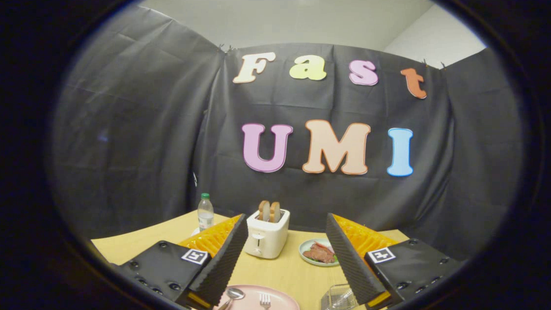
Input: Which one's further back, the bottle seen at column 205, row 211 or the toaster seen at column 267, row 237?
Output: That's the bottle.
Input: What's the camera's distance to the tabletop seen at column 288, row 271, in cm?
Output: It's about 38.7 cm away.
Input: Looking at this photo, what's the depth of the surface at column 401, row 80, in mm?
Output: Approximately 680 mm.
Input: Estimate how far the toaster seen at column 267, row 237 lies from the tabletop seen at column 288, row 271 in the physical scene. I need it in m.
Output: The distance is about 0.161 m.
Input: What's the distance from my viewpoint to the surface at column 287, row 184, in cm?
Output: I'd say 84.6 cm.
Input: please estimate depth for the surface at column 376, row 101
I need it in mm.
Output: Approximately 735 mm.
